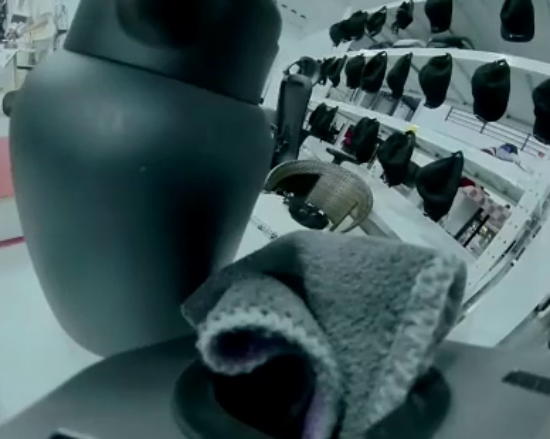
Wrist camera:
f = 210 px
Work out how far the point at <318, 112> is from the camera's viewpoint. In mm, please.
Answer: 1497 mm
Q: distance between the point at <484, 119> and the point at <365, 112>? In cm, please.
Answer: 70.9 cm
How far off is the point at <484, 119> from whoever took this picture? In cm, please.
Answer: 51.7 cm
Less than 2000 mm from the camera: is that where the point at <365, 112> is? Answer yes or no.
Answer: yes
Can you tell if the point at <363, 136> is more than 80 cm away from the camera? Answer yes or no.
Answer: yes
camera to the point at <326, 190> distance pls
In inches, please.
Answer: 43.8 in
